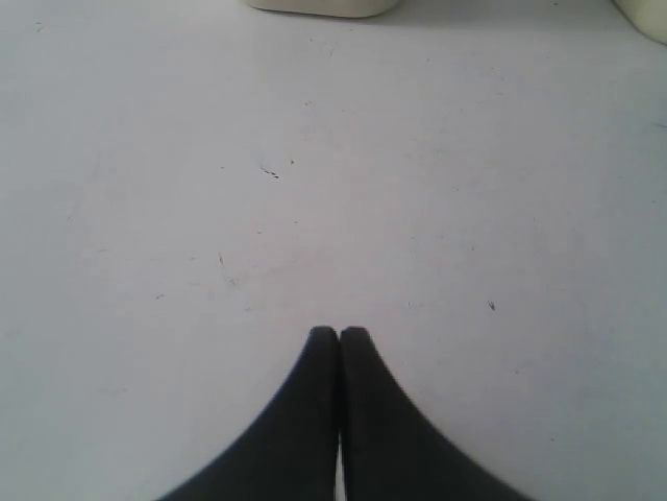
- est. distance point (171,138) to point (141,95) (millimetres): 57
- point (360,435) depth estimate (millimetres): 75
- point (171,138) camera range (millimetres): 336
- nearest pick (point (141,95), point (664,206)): point (664,206)
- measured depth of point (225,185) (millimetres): 308
